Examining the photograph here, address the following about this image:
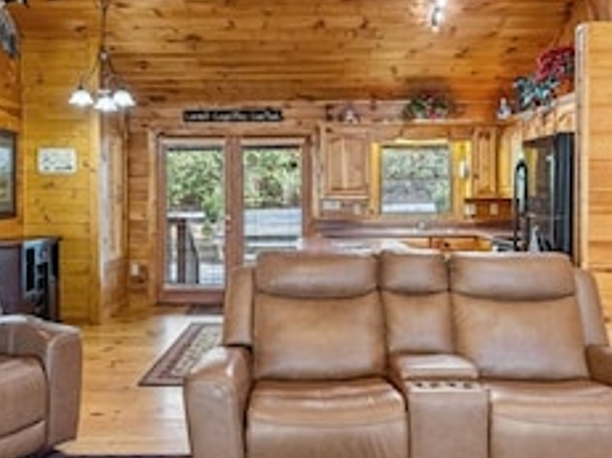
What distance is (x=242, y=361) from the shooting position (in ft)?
9.91

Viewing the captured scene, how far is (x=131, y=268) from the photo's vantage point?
8.32 metres

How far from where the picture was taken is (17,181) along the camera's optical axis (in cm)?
676

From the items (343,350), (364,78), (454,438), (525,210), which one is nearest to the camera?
(454,438)

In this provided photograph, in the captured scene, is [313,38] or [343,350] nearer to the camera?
[343,350]

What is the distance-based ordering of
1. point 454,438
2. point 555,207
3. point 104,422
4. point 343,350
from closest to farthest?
point 454,438 < point 343,350 < point 104,422 < point 555,207

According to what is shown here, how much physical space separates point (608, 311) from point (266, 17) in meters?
3.66

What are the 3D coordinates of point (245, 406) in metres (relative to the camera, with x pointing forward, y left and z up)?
(2.80, 0.23, -0.66)

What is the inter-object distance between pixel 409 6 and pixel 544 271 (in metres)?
3.56

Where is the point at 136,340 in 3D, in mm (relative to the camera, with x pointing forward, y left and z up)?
(6223, 1427, -926)

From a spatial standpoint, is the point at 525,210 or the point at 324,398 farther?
the point at 525,210

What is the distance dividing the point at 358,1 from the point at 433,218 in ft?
8.45

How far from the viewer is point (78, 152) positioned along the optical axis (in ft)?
22.5

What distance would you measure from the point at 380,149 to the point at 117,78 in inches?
114

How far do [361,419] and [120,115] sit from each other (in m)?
5.96

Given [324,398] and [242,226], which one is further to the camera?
[242,226]

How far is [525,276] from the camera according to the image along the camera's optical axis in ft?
11.0

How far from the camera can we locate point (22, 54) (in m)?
6.75

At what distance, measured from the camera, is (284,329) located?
3.26 metres

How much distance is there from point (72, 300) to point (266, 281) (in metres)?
4.07

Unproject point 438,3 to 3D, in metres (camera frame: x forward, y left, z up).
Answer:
(6.13, -1.07, 1.85)

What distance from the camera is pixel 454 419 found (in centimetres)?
273

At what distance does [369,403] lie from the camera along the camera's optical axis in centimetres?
278
